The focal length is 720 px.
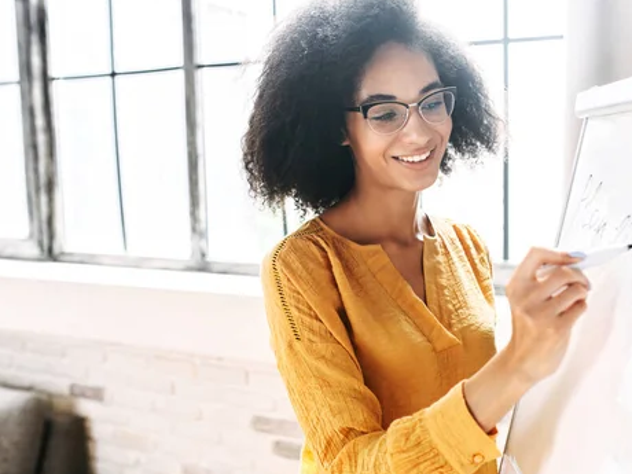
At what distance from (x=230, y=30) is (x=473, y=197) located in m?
1.03

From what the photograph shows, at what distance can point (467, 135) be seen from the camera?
143 centimetres

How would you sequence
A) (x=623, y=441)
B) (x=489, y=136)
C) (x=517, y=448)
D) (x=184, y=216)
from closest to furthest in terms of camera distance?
(x=623, y=441)
(x=517, y=448)
(x=489, y=136)
(x=184, y=216)

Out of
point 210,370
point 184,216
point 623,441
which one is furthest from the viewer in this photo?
point 184,216

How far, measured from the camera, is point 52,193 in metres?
2.86

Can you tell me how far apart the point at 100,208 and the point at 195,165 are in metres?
0.55

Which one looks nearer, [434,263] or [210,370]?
[434,263]

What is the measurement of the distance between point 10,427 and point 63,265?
0.64 m

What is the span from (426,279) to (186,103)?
156cm

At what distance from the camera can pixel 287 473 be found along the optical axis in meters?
2.14

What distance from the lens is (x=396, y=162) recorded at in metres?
1.14

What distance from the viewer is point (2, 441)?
237 centimetres

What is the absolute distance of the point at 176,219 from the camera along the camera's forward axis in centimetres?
267

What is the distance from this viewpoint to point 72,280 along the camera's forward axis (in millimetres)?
2472

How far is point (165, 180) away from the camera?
267 cm

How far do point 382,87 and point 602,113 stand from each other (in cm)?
38

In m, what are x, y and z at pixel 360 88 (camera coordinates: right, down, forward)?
(0.07, -0.24, 1.16)

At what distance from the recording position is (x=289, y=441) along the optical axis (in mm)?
2125

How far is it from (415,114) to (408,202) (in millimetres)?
190

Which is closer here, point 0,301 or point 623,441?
point 623,441

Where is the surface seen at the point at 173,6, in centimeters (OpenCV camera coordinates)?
(-50, -81, 255)

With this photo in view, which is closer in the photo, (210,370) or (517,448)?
(517,448)

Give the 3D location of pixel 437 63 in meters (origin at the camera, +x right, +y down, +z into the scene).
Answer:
(0.22, -0.31, 1.28)
